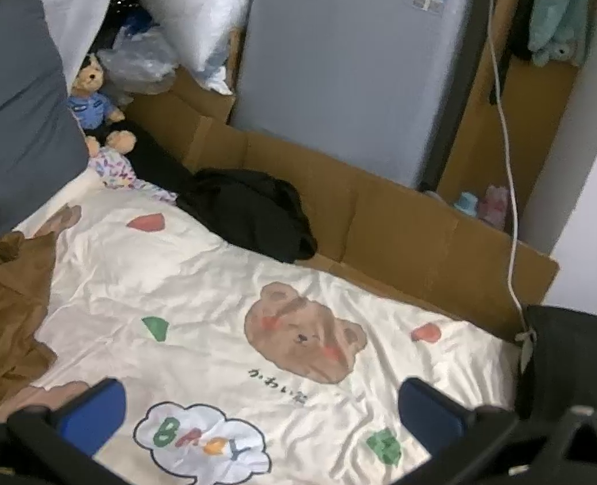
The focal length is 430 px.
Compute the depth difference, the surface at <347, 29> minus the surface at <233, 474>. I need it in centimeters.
35.0 centimeters.
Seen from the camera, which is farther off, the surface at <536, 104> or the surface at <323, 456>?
The surface at <536, 104>.
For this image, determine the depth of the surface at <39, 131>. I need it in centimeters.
68.7 centimeters.
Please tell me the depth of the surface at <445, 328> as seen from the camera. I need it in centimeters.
80.7 centimeters.
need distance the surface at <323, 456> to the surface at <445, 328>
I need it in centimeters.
40.4 centimeters.
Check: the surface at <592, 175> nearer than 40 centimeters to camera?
No.
